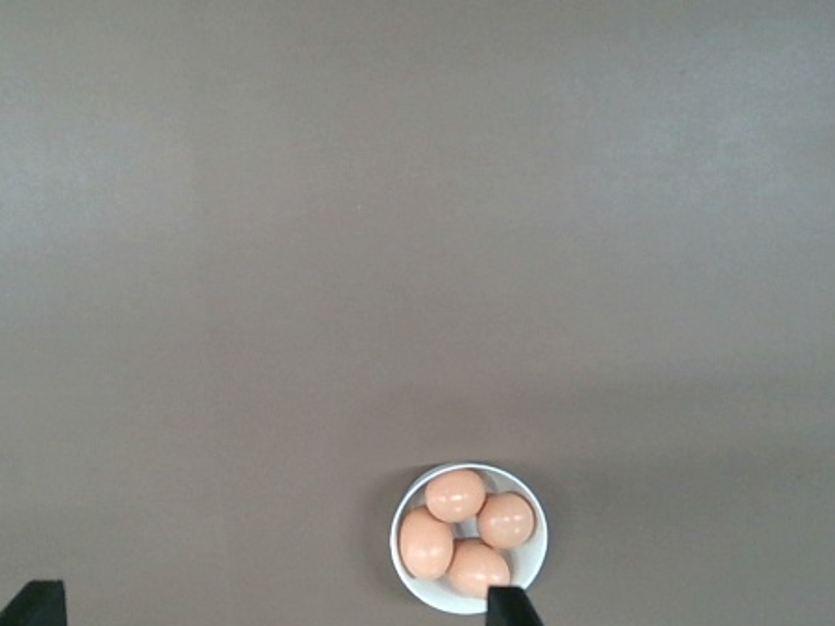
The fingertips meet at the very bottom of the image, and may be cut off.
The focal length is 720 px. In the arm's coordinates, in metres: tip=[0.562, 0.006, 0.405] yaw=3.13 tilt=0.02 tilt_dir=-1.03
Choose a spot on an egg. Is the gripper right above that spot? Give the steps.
Egg: at (425, 540)
Going straight down, the gripper lands at: (317, 367)
Offset right in the picture ~ 0.079 m
Offset up in the picture ~ -0.127 m
Picture right, in the arm's axes = (cos(yaw), sin(yaw)) = (cos(3.13), sin(3.13)) = (-1.000, 0.012)
Picture up, in the arm's axes = (-sin(yaw), cos(yaw)) = (-0.012, -1.000)
Move = offset right * picture right + offset up * picture up = 0.079 * (-1.000, 0.012) + (-0.127) * (-0.012, -1.000) = (-0.077, 0.128) m
Target = tip + move = (0.562, 0.006) + (-0.077, 0.128) = (0.485, 0.134) m
Length of the move = sqrt((-0.077)**2 + 0.128**2) = 0.149 m
Lined up (within 0.02 m)? 0.149 >= 0.02, so no
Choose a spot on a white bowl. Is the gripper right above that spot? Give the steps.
White bowl: at (523, 558)
Going straight down, the gripper lands at: (317, 367)
Offset right in the picture ~ 0.156 m
Offset up in the picture ~ -0.145 m
Picture right, in the arm's axes = (cos(yaw), sin(yaw)) = (cos(3.13), sin(3.13)) = (-1.000, 0.012)
Picture up, in the arm's axes = (-sin(yaw), cos(yaw)) = (-0.012, -1.000)
Move = offset right * picture right + offset up * picture up = 0.156 * (-1.000, 0.012) + (-0.145) * (-0.012, -1.000) = (-0.154, 0.147) m
Target = tip + move = (0.562, 0.006) + (-0.154, 0.147) = (0.408, 0.153) m
Length of the move = sqrt((-0.154)**2 + 0.147**2) = 0.213 m
Lined up (within 0.02 m)? 0.213 >= 0.02, so no
